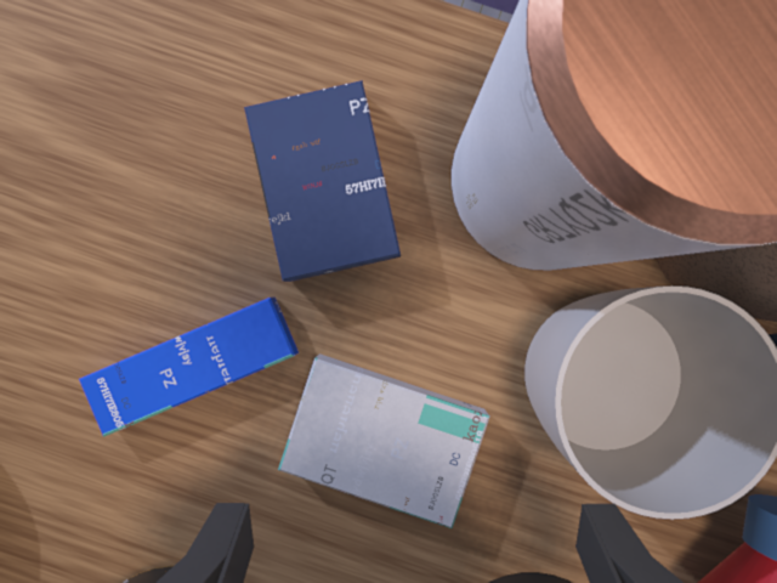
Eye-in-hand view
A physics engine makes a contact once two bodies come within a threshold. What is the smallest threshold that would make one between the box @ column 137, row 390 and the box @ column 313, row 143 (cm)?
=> 0.8 cm.
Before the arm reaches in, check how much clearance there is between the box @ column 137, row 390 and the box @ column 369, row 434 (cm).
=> 0.7 cm.
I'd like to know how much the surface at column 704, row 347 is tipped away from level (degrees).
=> 85 deg.
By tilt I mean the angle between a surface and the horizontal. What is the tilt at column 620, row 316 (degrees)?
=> 0 deg.
